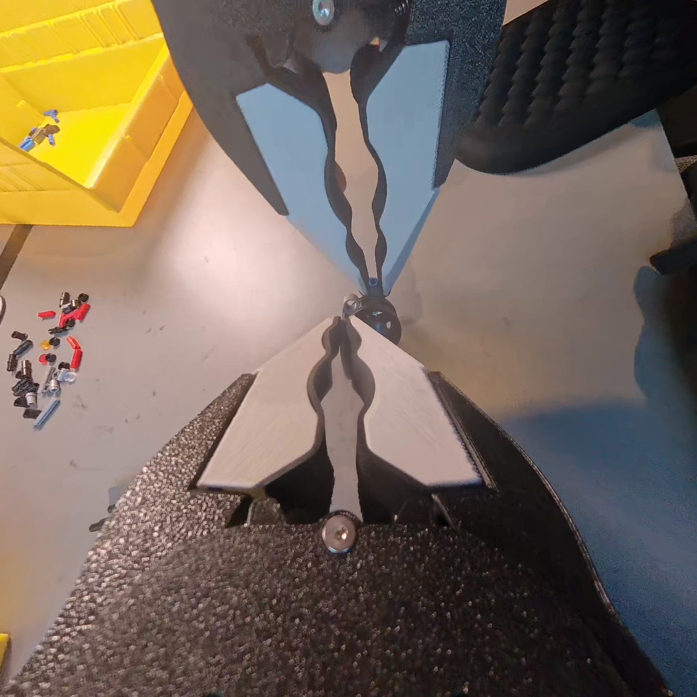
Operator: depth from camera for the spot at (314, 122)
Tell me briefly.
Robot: The camera is 9.6 cm from the spot at (314, 122).
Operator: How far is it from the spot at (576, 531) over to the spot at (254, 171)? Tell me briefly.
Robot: Roughly 20.5 cm in a straight line.
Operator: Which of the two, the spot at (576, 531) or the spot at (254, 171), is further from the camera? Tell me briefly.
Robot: The more distant is the spot at (576, 531).
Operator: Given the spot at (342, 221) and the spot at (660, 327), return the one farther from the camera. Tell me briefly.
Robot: I'd go with the spot at (660, 327).
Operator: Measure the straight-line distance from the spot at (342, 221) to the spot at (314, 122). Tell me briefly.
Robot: My estimate is 3.5 cm.
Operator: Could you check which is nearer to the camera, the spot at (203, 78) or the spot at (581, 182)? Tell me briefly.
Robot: The spot at (203, 78) is in front.
